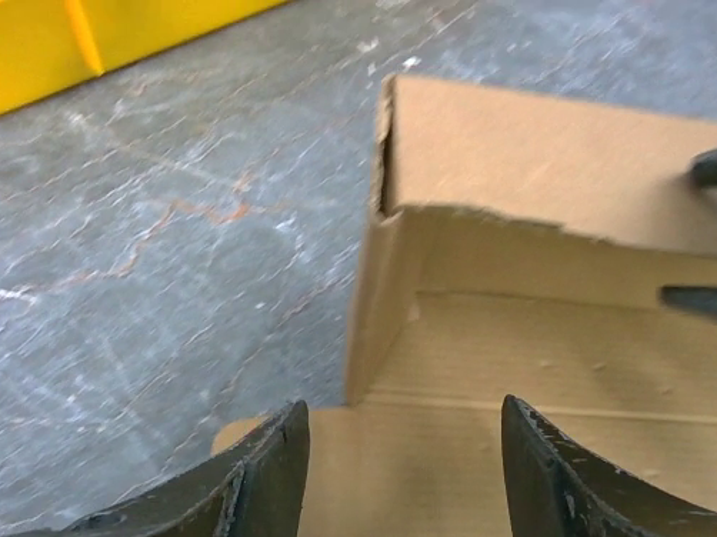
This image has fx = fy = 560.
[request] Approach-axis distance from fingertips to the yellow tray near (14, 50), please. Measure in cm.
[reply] 13.9 centimetres
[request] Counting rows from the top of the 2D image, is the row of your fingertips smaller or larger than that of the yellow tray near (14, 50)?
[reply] Larger
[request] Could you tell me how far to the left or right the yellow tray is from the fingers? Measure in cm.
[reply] Left by 14.7 centimetres
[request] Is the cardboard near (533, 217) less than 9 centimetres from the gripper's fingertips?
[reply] Yes
